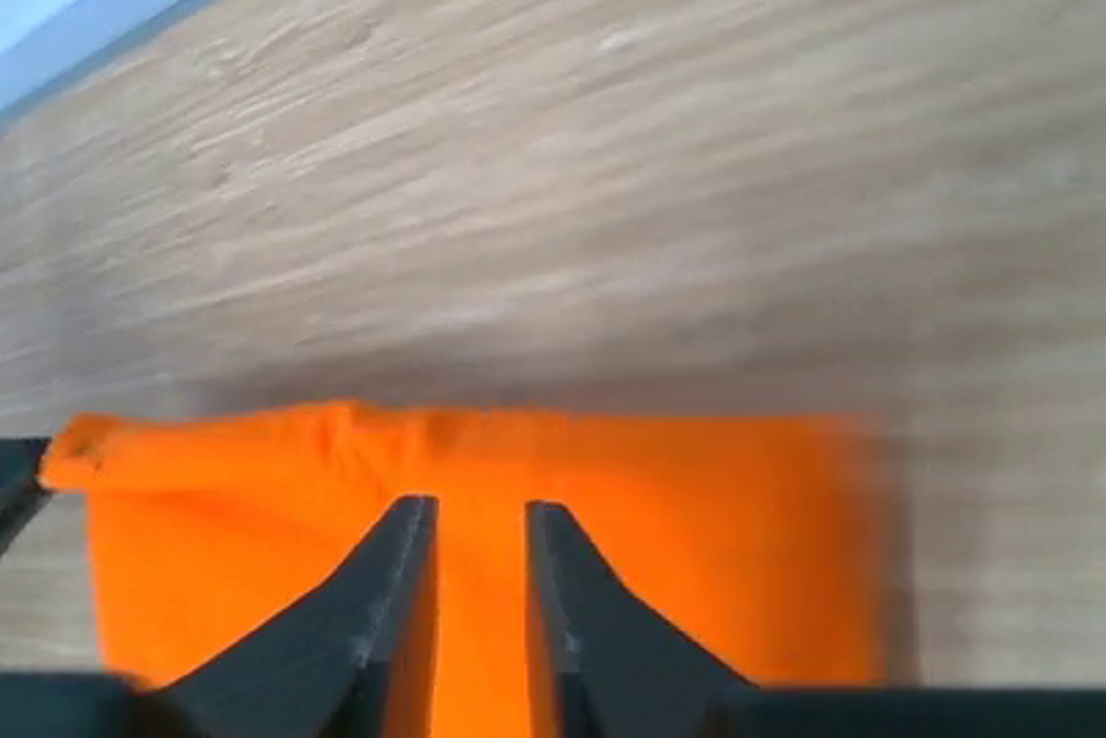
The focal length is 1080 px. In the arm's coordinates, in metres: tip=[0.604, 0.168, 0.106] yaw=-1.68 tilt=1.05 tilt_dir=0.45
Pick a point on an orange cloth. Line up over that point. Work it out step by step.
Orange cloth: at (731, 519)
Where the gripper would land: (731, 473)
Gap right in the picture ≈ 0.001 m
Gap up in the picture ≈ -0.009 m
Picture right, in the arm's axes = (cos(yaw), sin(yaw)) = (cos(-1.68), sin(-1.68)) = (-0.109, -0.994)
Picture up, in the arm's axes = (-sin(yaw), cos(yaw)) = (0.994, -0.109)
Move = gap right × picture right + gap up × picture up = 0.001 × (-0.109, -0.994) + (-0.009) × (0.994, -0.109) = (-0.009, 0.000) m
New position = tip + move = (0.604, 0.168) + (-0.009, 0.000) = (0.595, 0.168) m
Length of the move = √((-0.009)² + 0.000²) = 0.009 m
Lined up already (within 0.02 m)? 0.009 < 0.02, so yes
